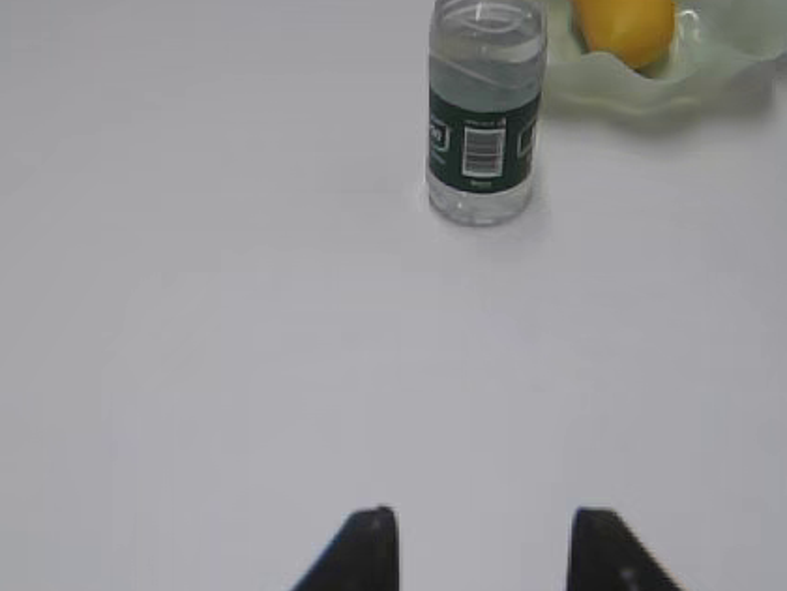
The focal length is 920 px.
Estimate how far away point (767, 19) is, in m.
0.610
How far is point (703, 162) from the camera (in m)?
0.553
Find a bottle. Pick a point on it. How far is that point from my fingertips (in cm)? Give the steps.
Where the fingertips would meet: at (478, 569), depth ~ 12.0 cm
Bottle: at (488, 42), depth ~ 43.4 cm
Forward = object depth - fingertip depth = 43.4 - 12.0 = 31.4 cm
Right of the fingertips ~ 1.1 cm
Down from the fingertips ~ -16.5 cm
Total distance = sqrt(forward**2 + right**2 + down**2) = sqrt(31.4**2 + 1.1**2 + (-16.5)**2) = 35.5 cm
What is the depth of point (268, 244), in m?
0.490
